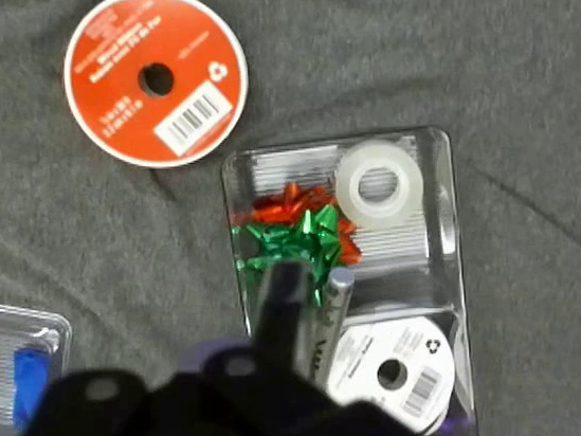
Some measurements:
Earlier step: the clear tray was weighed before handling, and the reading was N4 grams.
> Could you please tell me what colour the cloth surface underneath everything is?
Dark grey
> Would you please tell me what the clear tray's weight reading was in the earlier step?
N4 grams
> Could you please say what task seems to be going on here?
Sorting craft supplies into trays
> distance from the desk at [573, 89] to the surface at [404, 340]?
19.0 cm.
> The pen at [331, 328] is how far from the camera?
44.4 cm.
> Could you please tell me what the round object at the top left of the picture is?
An orange-red ribbon spool
